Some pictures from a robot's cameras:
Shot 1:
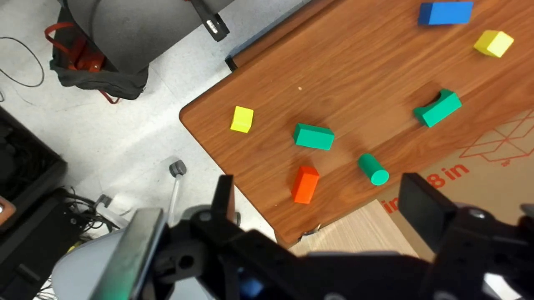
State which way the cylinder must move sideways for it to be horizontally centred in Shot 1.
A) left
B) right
A)
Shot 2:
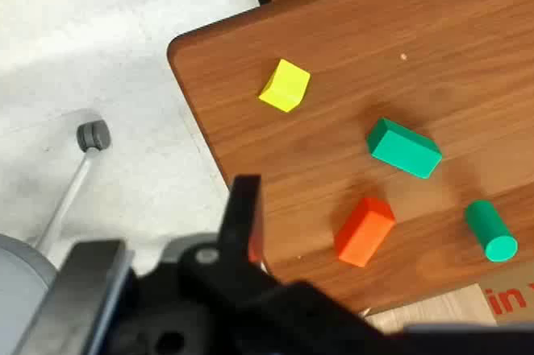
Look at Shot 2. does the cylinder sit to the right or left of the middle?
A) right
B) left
A)
